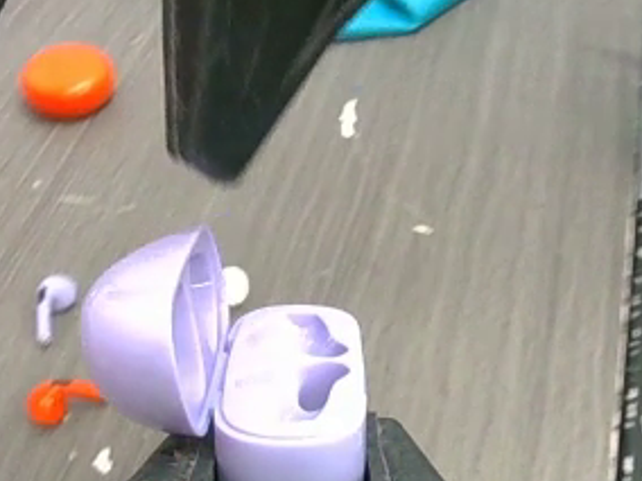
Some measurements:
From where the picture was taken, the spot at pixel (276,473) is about 10.9 centimeters away.
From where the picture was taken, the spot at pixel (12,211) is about 43.4 centimeters away.
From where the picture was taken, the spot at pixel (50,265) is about 40.8 centimeters away.
